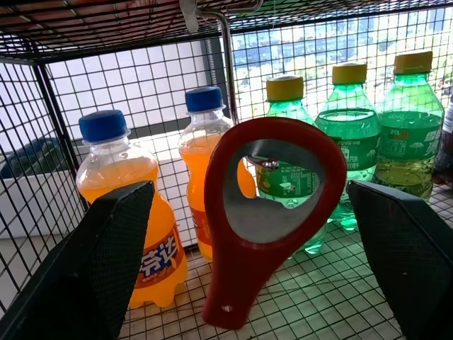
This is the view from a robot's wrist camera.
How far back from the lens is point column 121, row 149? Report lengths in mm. 202
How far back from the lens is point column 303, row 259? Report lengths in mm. 277
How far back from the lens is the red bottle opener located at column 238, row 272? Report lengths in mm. 96
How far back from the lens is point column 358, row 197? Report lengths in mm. 97
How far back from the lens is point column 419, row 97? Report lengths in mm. 259
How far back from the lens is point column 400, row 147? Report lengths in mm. 270
